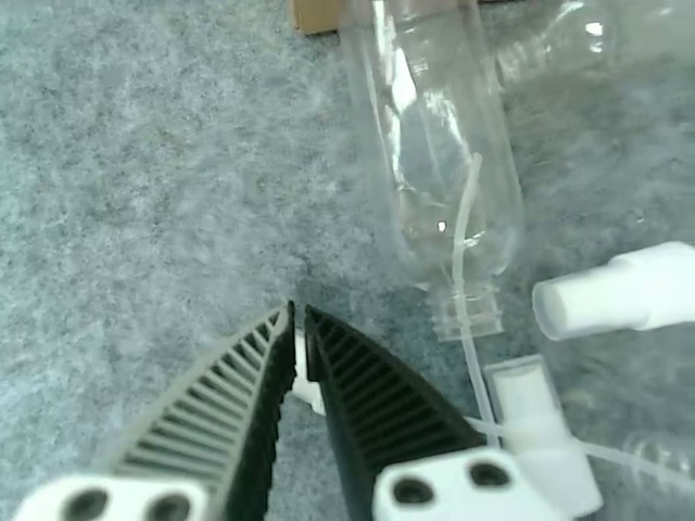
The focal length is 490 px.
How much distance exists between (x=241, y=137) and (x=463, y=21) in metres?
0.08

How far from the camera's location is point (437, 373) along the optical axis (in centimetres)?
14.4

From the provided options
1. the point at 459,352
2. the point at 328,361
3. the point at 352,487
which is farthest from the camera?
the point at 459,352

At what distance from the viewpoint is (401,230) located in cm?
14.1

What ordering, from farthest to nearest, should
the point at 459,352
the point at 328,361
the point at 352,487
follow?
1. the point at 459,352
2. the point at 328,361
3. the point at 352,487

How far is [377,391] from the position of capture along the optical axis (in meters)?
0.10

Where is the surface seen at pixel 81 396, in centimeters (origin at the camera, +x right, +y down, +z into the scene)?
(-8.0, 3.9, 14.8)

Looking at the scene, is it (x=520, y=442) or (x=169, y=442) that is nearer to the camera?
(x=169, y=442)

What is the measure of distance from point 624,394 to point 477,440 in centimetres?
7.6

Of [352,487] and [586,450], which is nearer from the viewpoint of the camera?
[352,487]

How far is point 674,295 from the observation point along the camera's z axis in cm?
11.9

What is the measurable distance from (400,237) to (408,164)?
2.1 cm

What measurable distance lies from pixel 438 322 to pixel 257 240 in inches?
2.44

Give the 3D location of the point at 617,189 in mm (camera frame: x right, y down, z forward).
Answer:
(83, -24, 151)

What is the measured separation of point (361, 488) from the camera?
80 millimetres

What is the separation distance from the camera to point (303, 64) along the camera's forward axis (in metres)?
0.17

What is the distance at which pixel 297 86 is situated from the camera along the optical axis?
0.550 ft

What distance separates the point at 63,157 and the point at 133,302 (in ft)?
0.19

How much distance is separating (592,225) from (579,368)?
0.04m

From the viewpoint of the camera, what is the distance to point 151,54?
0.17 m

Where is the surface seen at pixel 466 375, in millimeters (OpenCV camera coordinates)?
(35, 32, 143)

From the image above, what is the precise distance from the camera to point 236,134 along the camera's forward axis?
165 millimetres
